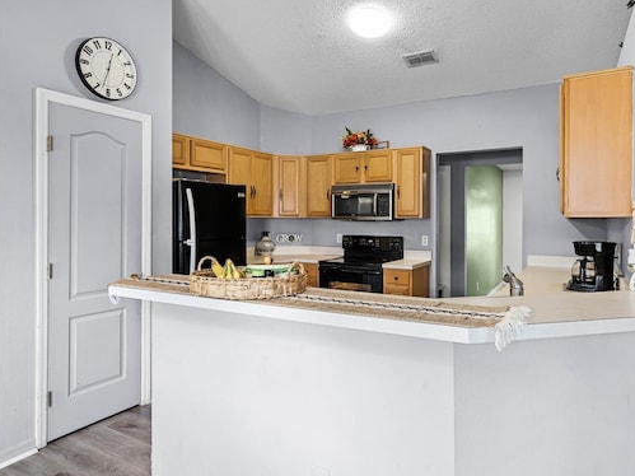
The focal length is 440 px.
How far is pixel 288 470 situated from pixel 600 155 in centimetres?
219

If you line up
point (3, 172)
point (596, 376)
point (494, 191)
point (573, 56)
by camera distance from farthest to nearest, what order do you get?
point (494, 191) > point (573, 56) > point (3, 172) > point (596, 376)

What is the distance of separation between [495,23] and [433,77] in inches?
39.1

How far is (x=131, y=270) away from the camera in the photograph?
3.01m

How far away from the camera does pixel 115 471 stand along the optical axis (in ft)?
7.52

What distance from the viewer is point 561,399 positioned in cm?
142

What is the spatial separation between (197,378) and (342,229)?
11.8ft

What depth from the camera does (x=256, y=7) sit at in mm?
3452

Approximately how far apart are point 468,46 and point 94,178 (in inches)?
121

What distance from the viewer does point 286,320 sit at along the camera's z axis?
4.96 feet

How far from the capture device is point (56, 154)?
2558mm

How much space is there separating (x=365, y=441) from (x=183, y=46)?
402 centimetres

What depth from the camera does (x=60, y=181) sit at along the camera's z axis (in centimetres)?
259

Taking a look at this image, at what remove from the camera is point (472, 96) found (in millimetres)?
4501

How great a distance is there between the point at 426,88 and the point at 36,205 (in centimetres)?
364

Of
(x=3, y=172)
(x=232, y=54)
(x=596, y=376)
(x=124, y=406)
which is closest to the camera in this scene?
(x=596, y=376)

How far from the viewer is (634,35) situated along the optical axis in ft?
7.97

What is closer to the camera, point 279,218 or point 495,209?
point 279,218

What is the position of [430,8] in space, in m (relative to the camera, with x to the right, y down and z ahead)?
(0.85, -1.71, 3.18)

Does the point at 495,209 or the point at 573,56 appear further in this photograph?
the point at 495,209

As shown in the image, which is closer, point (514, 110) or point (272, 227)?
point (514, 110)

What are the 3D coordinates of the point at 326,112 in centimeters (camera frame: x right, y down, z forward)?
(11, -154, 531)

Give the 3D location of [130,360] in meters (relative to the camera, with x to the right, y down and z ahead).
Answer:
(-1.26, 0.83, 3.01)
